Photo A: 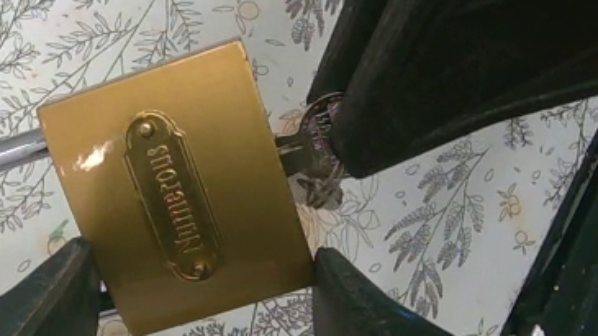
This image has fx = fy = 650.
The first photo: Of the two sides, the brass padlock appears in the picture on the left.
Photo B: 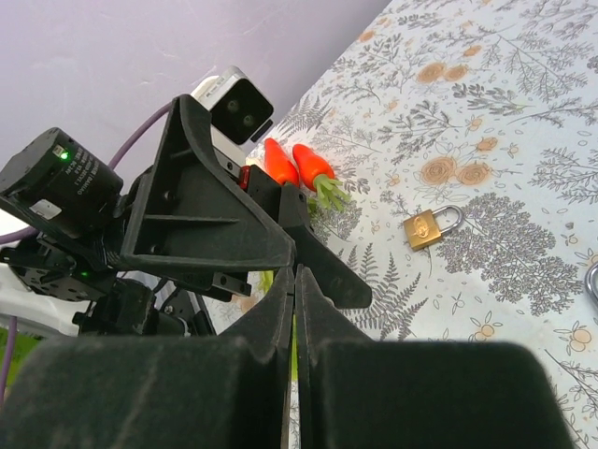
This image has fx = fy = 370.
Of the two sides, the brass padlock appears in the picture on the right.
